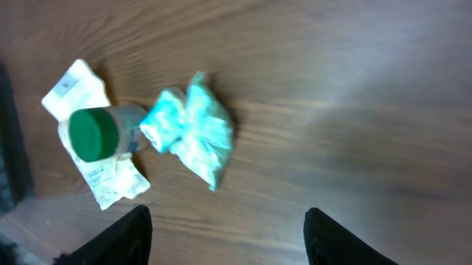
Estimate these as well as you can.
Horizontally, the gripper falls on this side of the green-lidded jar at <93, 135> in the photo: right
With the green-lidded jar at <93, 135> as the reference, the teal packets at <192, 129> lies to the right in the picture.
